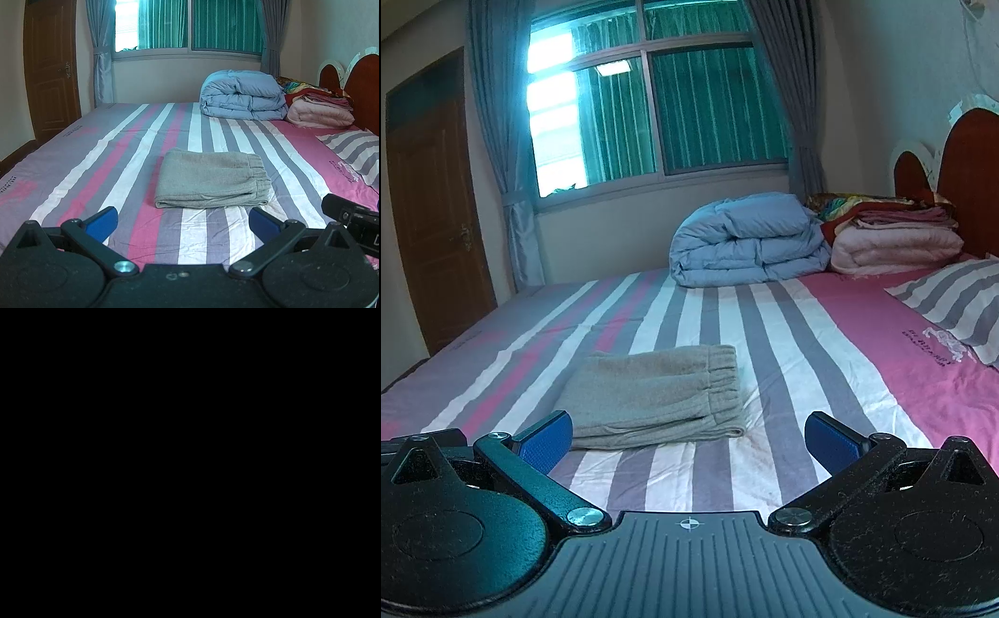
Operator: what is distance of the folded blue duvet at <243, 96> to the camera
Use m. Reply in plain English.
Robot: The folded blue duvet at <243, 96> sits about 1.16 meters away.
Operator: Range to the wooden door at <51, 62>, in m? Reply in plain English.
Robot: It's 1.77 meters away.
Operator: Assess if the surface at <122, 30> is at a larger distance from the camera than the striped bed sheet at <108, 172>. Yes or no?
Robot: yes
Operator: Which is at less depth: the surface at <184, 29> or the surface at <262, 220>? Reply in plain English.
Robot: The surface at <262, 220> is closest.
